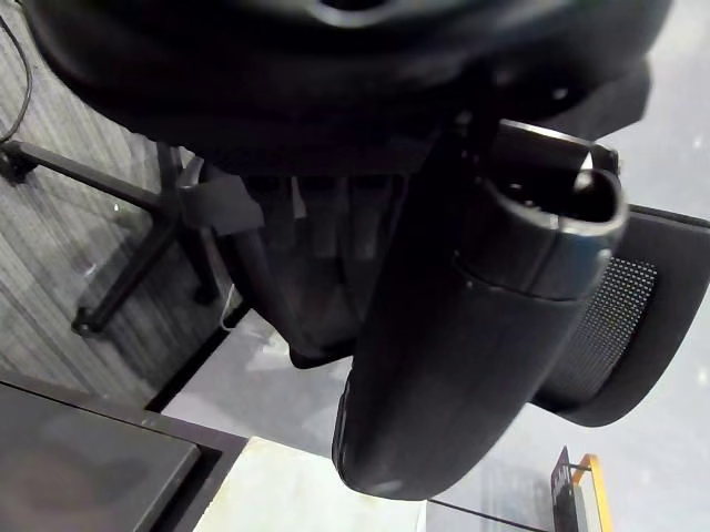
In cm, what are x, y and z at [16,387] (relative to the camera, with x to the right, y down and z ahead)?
(-35.5, 10.7, 33.2)

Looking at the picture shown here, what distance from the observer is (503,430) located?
6.2cm

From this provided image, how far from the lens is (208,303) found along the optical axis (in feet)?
2.92

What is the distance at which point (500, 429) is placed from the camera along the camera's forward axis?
6.1cm

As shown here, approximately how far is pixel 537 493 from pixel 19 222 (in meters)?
1.09

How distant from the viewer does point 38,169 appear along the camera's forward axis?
0.63m

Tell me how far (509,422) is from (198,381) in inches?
35.22

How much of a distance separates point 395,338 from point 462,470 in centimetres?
3.3

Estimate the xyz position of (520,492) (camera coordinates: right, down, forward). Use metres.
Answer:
(0.287, 0.407, 0.644)

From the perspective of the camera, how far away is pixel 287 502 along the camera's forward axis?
0.23 meters

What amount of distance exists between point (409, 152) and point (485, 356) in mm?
38

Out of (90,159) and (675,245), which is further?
(90,159)

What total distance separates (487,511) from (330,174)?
751 millimetres

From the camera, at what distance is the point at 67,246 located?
2.267 ft

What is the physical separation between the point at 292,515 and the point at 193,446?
0.336ft

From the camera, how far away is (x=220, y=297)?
919 millimetres

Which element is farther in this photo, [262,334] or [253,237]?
[262,334]

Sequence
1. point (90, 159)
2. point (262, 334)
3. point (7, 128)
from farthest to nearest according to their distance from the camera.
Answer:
1. point (262, 334)
2. point (90, 159)
3. point (7, 128)

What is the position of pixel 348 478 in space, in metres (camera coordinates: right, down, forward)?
(-0.005, 0.043, 0.072)

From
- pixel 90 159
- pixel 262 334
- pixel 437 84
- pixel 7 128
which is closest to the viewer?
pixel 437 84

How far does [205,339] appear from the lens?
88.6cm

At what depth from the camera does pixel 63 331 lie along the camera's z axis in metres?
0.70
